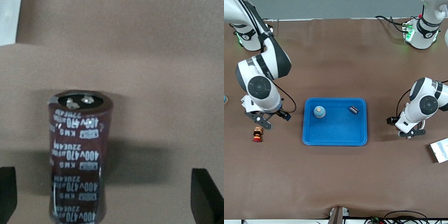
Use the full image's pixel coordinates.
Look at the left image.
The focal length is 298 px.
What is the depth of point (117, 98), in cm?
15.3
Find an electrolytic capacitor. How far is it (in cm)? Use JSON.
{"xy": [80, 157], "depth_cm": 13.2}
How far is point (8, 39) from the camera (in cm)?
13.1
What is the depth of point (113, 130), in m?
0.158
